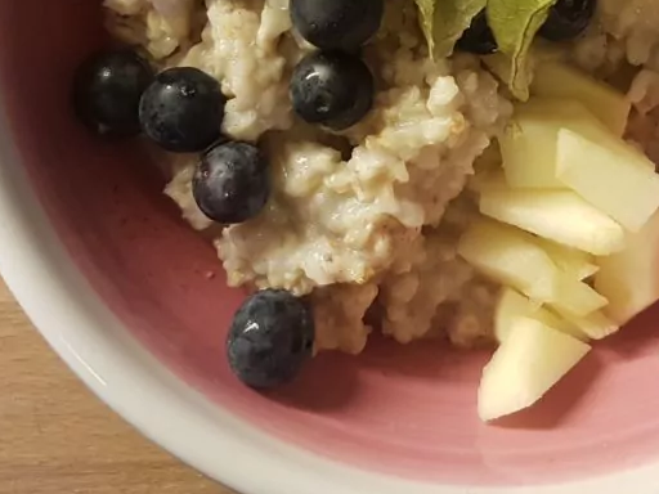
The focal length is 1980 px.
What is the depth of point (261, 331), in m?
0.275
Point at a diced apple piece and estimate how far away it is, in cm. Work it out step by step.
Location: (555, 218)
Endpoints: (480, 196), (624, 239)
Apparent size = √((624 − 480)² + (239 − 196)²) = 150 px
Real size ≈ 2.2 cm
Distance from the camera = focal length × real size ÷ apparent size = 1980 × 2.2 ÷ 150 = 29.0 cm
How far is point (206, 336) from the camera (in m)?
0.285
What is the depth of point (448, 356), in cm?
29.7
